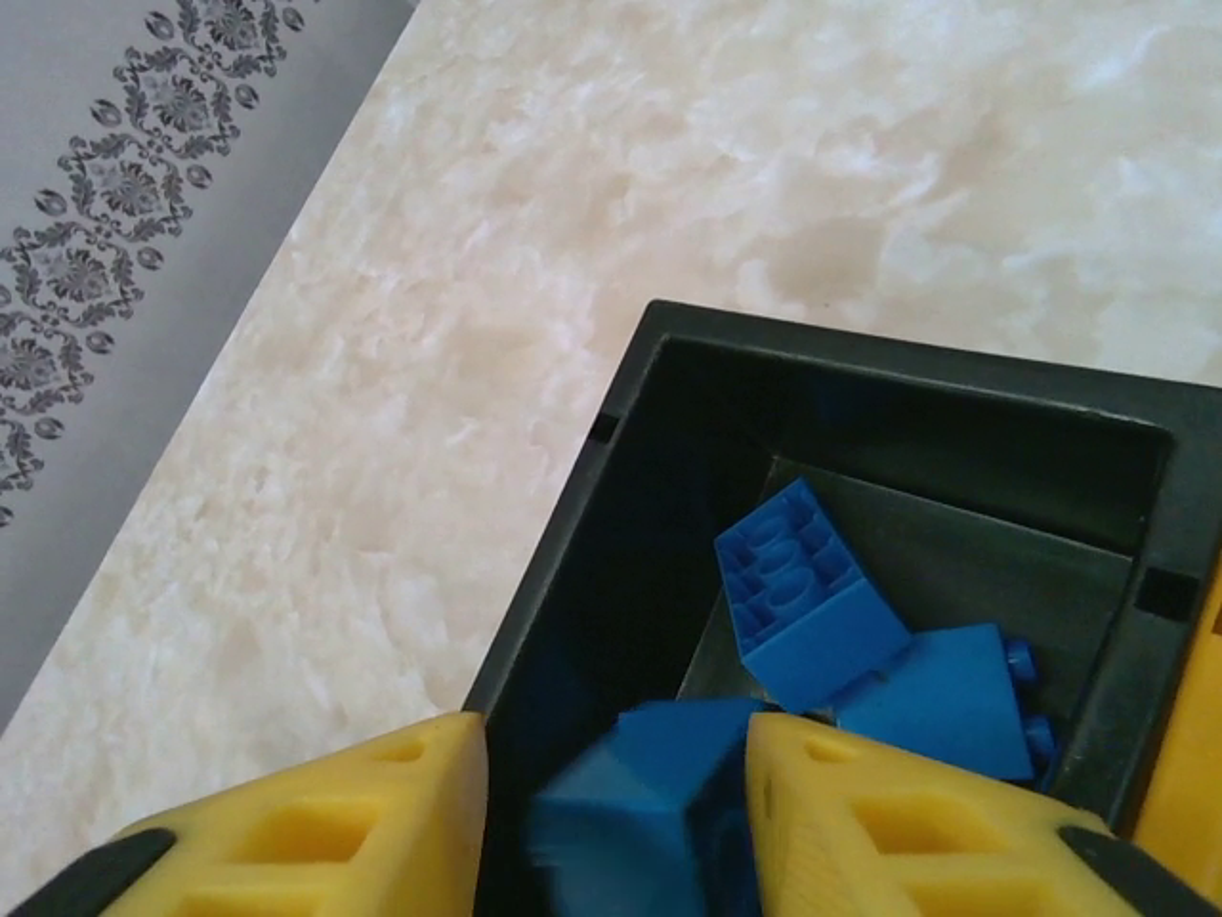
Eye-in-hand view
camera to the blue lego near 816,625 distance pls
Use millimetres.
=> around 158 mm
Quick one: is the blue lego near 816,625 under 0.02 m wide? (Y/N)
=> N
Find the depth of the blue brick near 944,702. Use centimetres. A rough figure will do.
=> around 16 cm
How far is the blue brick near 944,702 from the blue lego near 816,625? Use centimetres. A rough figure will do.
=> around 3 cm
